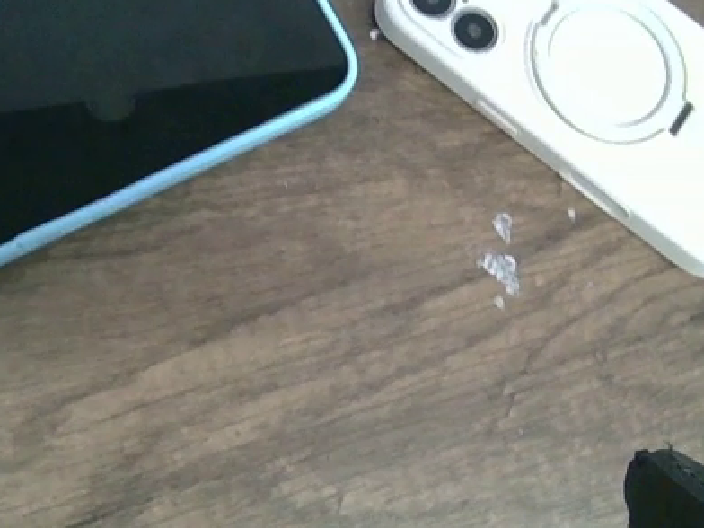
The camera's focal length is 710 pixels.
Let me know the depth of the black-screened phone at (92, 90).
20.0 centimetres
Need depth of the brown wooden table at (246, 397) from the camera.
20.8 centimetres
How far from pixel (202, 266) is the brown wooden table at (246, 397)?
4.1 centimetres
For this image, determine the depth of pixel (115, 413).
19.9 centimetres
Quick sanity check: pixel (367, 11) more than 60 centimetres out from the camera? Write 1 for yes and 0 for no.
0
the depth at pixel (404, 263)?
22.6 centimetres
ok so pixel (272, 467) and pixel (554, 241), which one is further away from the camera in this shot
Pixel (554, 241)
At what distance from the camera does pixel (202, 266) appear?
21.2 centimetres
